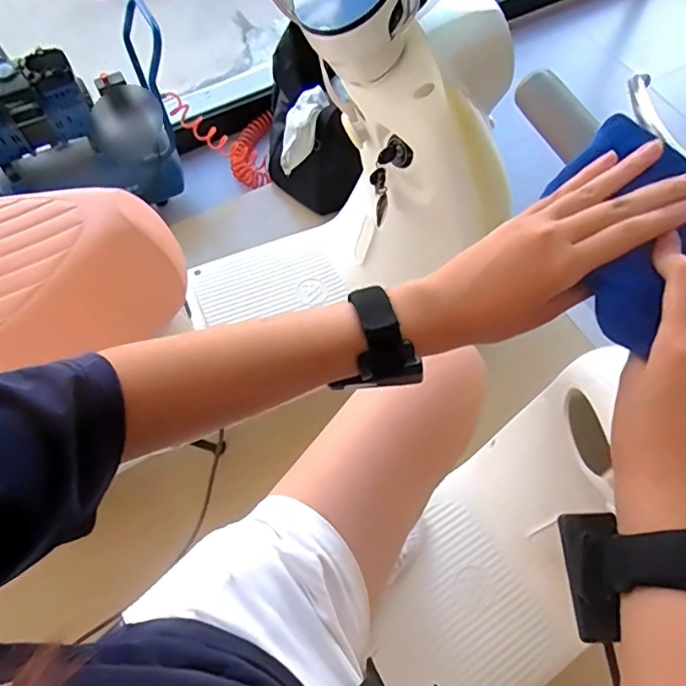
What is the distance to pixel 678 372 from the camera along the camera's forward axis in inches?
10.87

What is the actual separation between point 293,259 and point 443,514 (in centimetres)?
60.3

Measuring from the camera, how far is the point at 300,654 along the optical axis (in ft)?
1.359

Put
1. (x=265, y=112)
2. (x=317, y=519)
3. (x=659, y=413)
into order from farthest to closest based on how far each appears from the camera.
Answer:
(x=265, y=112) > (x=317, y=519) > (x=659, y=413)

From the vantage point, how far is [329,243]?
3.838 feet

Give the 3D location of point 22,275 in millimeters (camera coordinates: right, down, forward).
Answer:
(-401, -84, 670)

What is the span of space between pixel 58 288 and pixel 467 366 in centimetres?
51.1

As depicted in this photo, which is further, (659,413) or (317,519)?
(317,519)

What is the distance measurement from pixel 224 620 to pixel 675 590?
1.038 ft

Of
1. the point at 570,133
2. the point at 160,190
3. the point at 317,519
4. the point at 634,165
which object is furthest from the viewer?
the point at 160,190

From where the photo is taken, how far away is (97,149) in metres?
1.320

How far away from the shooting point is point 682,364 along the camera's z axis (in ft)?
0.902

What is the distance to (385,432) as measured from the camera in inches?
21.02

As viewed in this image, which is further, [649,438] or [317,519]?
[317,519]

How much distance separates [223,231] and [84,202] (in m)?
0.835

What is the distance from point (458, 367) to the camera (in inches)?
21.81

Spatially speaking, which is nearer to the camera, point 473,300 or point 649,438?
point 649,438

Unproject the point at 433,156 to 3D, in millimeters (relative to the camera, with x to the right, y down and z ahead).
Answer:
(126, -258, 744)

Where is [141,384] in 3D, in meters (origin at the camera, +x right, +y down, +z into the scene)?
(-0.110, 0.023, 0.292)

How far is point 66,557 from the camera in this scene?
1.037 m

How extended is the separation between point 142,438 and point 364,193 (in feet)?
2.987

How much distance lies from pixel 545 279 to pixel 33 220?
661 mm

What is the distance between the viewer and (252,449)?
131.6 cm
